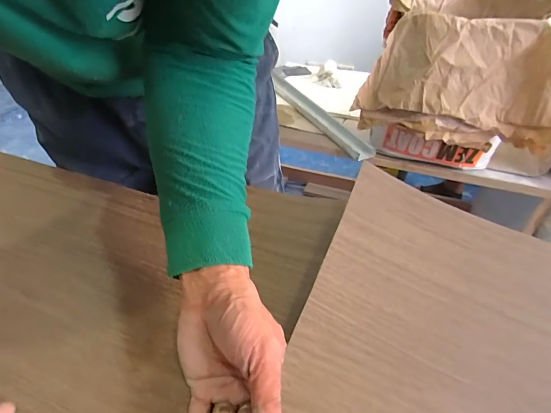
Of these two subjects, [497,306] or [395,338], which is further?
[497,306]

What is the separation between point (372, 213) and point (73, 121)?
49.3 centimetres

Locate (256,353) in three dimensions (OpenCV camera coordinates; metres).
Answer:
(-0.014, 0.109, 0.252)

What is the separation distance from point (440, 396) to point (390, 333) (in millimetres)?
61

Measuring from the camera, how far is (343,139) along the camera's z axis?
2.992 feet

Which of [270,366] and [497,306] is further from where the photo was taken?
[497,306]

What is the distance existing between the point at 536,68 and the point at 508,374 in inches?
21.69

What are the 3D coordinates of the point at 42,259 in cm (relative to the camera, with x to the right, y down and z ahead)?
(-30.5, 7.0, 43.6)

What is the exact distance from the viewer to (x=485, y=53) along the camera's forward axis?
0.664 meters

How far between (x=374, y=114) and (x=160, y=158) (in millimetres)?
554

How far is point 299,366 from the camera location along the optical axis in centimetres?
28.8

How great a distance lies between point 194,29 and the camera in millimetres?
297

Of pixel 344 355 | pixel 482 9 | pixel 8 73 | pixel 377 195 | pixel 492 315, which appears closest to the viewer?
pixel 344 355

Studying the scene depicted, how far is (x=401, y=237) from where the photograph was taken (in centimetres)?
41.3

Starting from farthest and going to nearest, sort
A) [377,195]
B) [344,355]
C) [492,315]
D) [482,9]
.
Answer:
[482,9]
[377,195]
[492,315]
[344,355]

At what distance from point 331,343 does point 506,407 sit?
15.5cm

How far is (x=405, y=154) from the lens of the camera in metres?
0.822

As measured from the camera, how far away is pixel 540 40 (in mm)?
643

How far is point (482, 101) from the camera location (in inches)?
26.89

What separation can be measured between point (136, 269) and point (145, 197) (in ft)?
0.467

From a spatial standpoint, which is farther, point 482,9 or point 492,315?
point 482,9

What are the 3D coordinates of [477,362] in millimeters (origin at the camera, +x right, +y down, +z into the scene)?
(184, 144, 326)

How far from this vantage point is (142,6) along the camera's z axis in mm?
322
